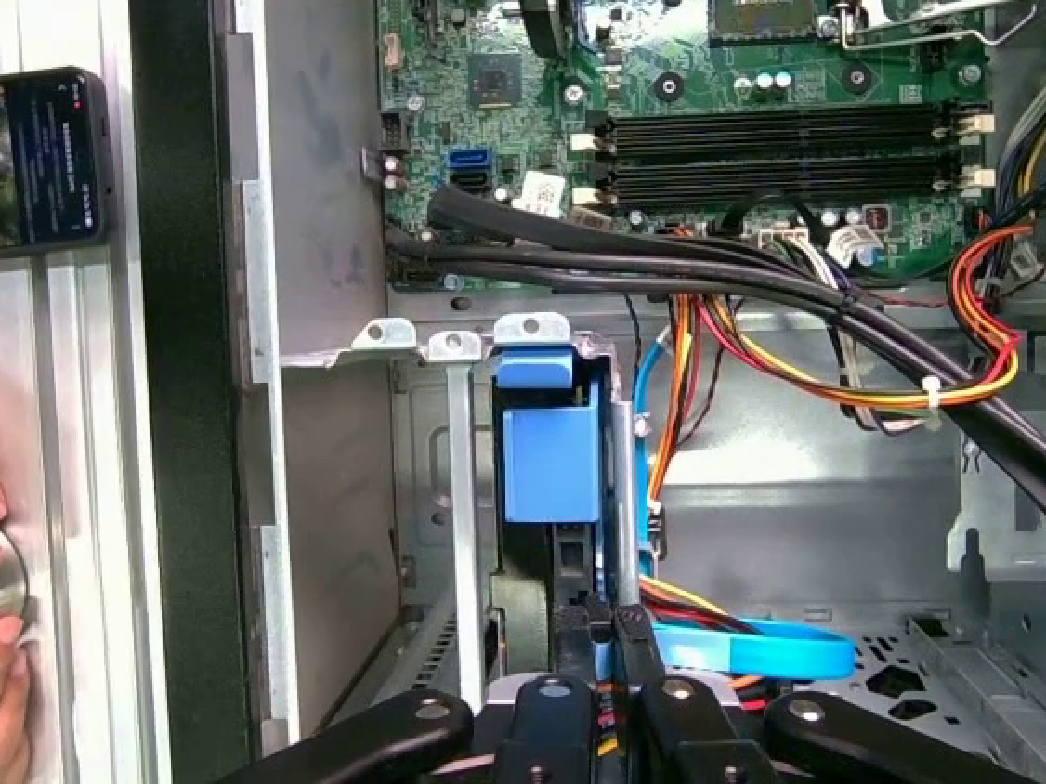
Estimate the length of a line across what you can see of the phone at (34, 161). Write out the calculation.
Physical size: about 7.9 cm
Opposite edges: (27, 72), (41, 248)
Size in the image = sqrt((41 - 27)^2 + (248 - 72)^2) = 177 px
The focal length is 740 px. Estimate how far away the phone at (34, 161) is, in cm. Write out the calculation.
Distance from the camera = focal length * physical size / size in the image = 740 * 7.9 / 177 = 33.0 cm
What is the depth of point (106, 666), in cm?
34.9
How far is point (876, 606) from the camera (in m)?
0.32
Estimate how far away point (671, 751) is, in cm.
9.2
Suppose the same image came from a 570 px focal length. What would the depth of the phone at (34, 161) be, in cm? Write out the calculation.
Distance from the camera = focal length * physical size / size in the image = 570 * 7.9 / 177 = 25.4 cm
